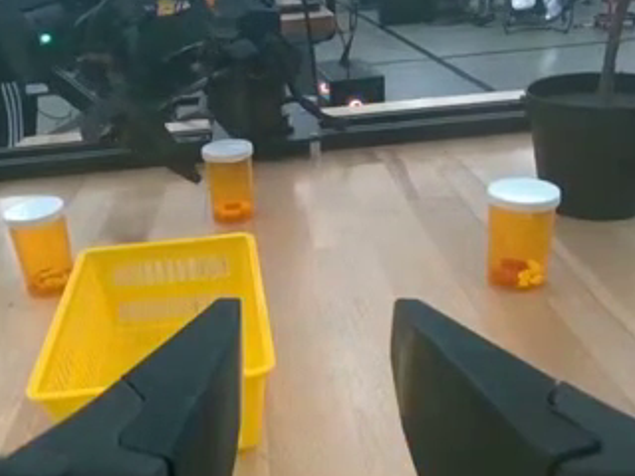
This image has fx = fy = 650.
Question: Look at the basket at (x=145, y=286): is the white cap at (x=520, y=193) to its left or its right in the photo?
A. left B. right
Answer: B. right

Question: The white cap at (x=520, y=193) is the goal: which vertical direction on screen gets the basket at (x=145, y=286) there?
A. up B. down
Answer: A. up

